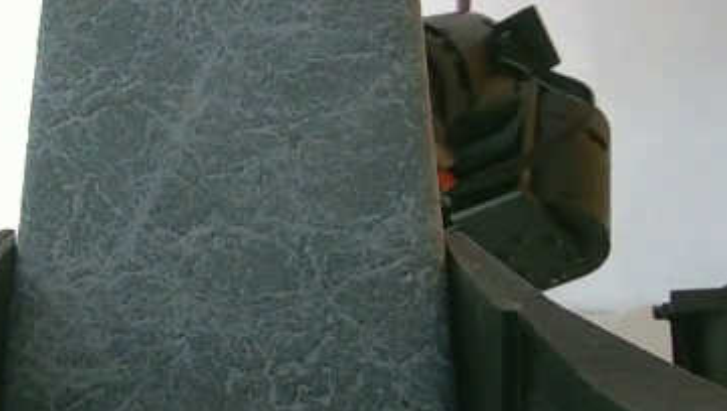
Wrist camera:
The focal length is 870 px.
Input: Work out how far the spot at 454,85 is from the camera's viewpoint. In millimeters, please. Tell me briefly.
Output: Along the camera's viewing axis, the spot at 454,85 is 314 millimeters out.
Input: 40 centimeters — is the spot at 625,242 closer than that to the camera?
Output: No
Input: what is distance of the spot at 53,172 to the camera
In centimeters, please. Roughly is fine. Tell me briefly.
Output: Relative to the camera, the spot at 53,172 sits at a depth of 13 centimeters.
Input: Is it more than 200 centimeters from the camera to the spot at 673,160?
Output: No
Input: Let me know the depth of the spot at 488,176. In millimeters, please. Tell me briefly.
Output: In this image, the depth of the spot at 488,176 is roughly 351 millimeters.
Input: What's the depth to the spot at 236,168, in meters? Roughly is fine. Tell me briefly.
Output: From the lens, the spot at 236,168 is about 0.12 meters away.
